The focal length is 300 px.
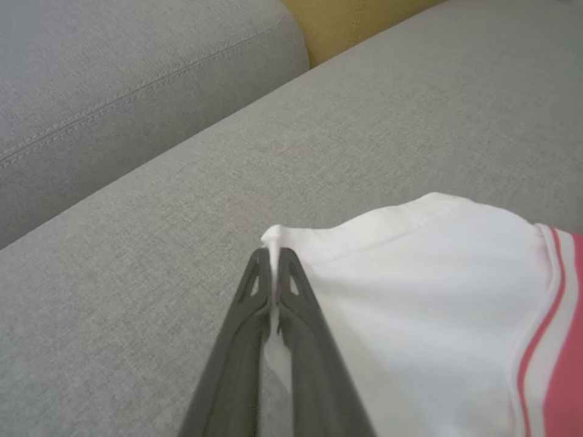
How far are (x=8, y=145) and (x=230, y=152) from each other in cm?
20.3

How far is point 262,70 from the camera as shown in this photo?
0.377m

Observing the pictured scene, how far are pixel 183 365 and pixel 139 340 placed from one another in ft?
0.076

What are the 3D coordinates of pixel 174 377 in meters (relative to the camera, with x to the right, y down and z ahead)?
(-0.047, 0.064, 0.113)

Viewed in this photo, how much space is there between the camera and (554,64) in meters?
0.275

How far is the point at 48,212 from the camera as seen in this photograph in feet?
0.831

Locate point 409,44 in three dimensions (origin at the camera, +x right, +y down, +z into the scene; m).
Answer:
(0.114, -0.169, 0.297)

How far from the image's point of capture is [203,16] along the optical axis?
0.338m

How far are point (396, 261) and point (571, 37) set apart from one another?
37.8cm

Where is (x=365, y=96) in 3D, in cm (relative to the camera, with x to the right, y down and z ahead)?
(5.7, -9.3, 23.4)

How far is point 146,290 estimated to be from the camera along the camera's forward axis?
0.444 feet

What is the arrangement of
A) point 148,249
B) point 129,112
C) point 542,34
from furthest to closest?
point 542,34 > point 129,112 > point 148,249

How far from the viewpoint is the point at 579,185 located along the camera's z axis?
0.183 metres

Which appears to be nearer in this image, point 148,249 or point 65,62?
point 148,249

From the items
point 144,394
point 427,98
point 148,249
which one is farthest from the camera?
point 427,98

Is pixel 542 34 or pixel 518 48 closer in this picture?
pixel 518 48

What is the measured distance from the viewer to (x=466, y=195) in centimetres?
17.3

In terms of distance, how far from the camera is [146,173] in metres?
0.195

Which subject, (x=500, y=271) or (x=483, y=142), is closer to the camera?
(x=500, y=271)

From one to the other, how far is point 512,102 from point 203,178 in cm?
23.5

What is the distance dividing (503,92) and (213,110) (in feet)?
0.906

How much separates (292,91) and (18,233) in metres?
0.271

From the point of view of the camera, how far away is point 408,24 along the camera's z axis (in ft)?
1.105
